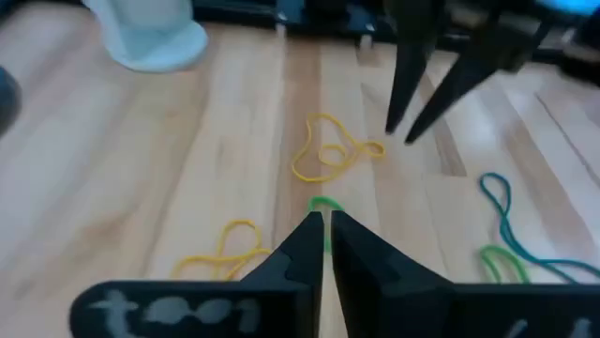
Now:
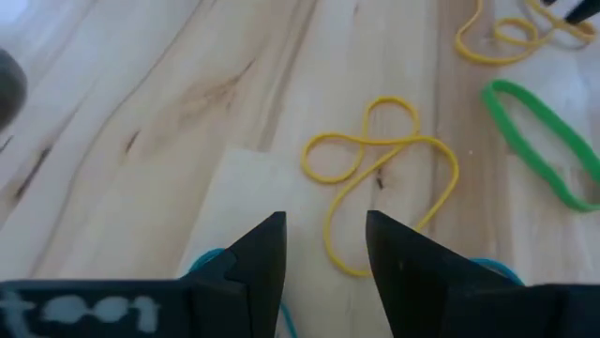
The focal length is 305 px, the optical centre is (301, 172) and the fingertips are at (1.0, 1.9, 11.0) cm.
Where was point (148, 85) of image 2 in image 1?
[45, 231]
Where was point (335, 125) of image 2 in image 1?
[198, 248]
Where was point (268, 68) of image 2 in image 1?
[150, 204]
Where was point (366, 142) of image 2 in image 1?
[220, 259]
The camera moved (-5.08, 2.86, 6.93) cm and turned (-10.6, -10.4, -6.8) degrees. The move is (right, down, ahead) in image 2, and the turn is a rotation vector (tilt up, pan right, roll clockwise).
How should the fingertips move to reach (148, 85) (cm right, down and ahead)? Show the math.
Match in image 1: (45, 231)
Lens distortion: small
With the camera's turn undone = (45, 231) rotated by (10.6, 10.4, 6.8) degrees = (128, 147)
Parallax in y = 147 - 85 = 62 px
Pixels from centre = 147 - 172 = -25 px
Depth = (focal length * move down - pixels from centre * move ahead) / parallax = (305 * 2.86 - (-25) * 6.93) / 62 = (872.3 - (-173.25)) / 62 = 1045.55 / 62 = 16.9 cm
Right of the camera = (x - centre x) * depth / focal length = (148 - 301) * 16.9 / 305 = -8.5 cm
Down from the camera = (y - centre y) * depth / focal length = (85 - 172) * 16.9 / 305 = -4.8 cm
Offset = (right, down, depth) - fingertips = (-8.5, -4.8, 16.9) - (1.0, 1.9, 11.0) = (-9.5, -6.7, 5.9) cm
Is that point where the fingertips would close? no
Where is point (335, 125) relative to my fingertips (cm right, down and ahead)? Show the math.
Match in image 1: (198, 248)
Lens distortion: small
With the camera's turn undone = (198, 248) rotated by (10.6, 10.4, 6.8) degrees = (254, 179)
Parallax in x = 254 - 335 = -81 px
Pixels from centre = 254 - 301 = -47 px
Depth = (focal length * move right - pixels from centre * move ahead) / parallax = (305 * (-5.08) - (-47) * 6.93) / (-81) = (-1549.4 - (-325.71)) / (-81) = -1223.69 / (-81) = 15.1 cm
Right of the camera = (x - centre x) * depth / focal length = (335 - 301) * 15.1 / 305 = 1.7 cm
Down from the camera = (y - centre y) * depth / focal length = (125 - 172) * 15.1 / 305 = -2.3 cm
Offset = (right, down, depth) - fingertips = (1.7, -2.3, 15.1) - (1.0, 1.9, 11.0) = (0.7, -4.2, 4.1) cm
Is that point where the fingertips would close? no
